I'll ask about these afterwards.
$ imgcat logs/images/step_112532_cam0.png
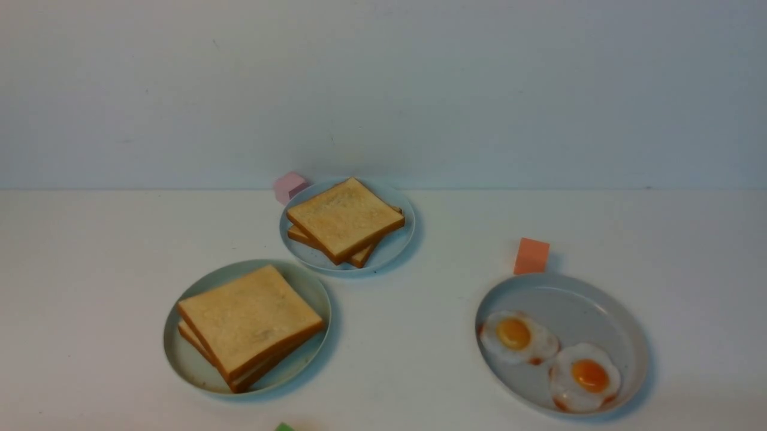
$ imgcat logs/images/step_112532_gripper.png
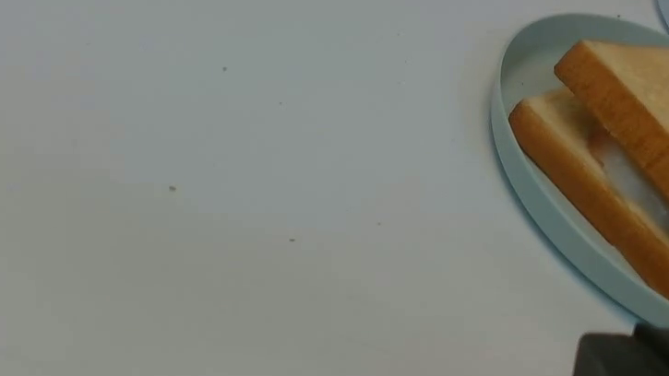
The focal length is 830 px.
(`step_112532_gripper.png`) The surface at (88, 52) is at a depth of twenty-eight centimetres.
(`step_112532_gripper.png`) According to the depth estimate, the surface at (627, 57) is thirty-three centimetres from the camera.
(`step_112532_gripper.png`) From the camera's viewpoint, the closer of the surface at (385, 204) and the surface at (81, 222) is the surface at (81, 222).
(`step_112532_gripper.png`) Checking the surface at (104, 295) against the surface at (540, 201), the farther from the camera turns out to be the surface at (540, 201).
